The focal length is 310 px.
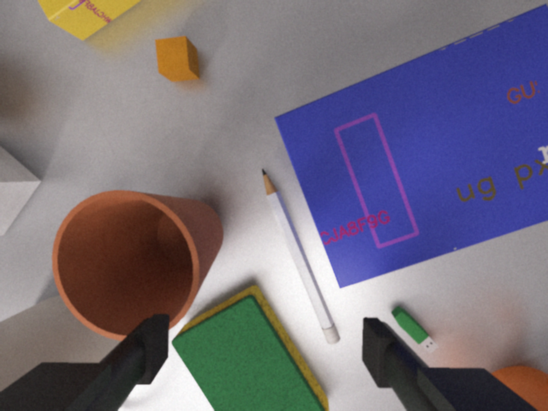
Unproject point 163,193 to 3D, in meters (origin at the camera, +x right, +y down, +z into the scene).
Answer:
(-0.086, -0.010, 0.240)

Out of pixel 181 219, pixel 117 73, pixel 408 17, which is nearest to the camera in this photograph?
pixel 181 219

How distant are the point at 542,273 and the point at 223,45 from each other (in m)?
0.279

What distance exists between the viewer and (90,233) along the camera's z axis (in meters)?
0.174

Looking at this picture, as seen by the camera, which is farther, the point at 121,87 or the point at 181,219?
the point at 121,87

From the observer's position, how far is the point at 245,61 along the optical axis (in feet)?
0.733

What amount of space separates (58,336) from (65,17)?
21.6 cm

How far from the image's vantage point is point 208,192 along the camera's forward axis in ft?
0.775

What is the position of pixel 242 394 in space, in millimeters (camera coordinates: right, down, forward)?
(-23, 136, 223)

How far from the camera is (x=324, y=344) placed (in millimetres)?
239

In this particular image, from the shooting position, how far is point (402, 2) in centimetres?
20.9

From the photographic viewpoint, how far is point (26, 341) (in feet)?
0.645

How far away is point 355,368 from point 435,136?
0.618 ft

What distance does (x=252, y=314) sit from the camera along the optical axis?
216mm

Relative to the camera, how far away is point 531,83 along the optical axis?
128mm

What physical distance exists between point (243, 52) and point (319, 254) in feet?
0.520
